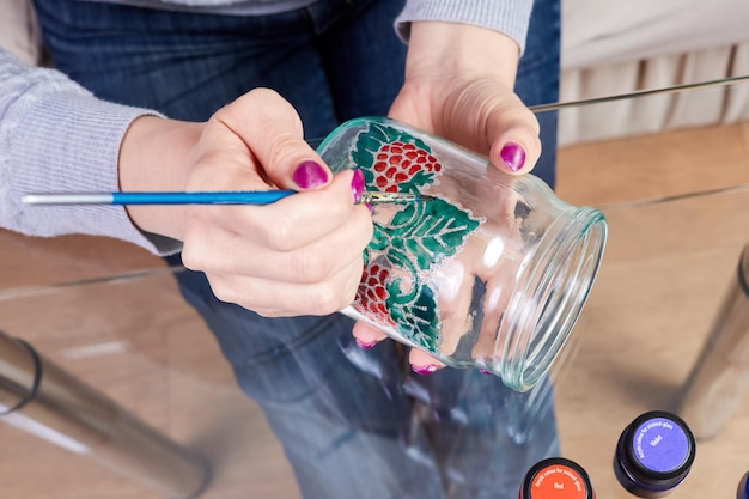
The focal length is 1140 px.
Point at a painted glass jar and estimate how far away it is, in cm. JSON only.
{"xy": [467, 251], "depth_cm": 48.9}
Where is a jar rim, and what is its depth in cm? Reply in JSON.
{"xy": [550, 296], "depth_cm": 53.5}
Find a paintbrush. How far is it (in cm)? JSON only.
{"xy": [201, 198], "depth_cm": 42.7}
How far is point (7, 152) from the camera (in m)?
0.569
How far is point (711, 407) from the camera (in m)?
0.589
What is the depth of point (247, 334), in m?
0.651
